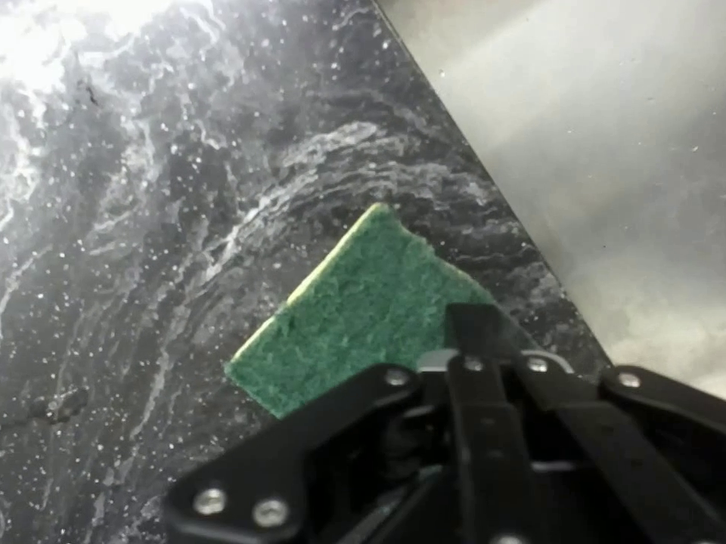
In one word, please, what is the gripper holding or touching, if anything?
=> Sponge
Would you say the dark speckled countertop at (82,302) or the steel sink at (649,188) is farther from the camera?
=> steel sink
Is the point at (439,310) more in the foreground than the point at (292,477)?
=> no
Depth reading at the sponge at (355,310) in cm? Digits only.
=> 17.2
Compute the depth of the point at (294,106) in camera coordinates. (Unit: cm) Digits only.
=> 17.1
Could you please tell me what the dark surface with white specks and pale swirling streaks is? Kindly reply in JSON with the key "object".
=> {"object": "countertop"}
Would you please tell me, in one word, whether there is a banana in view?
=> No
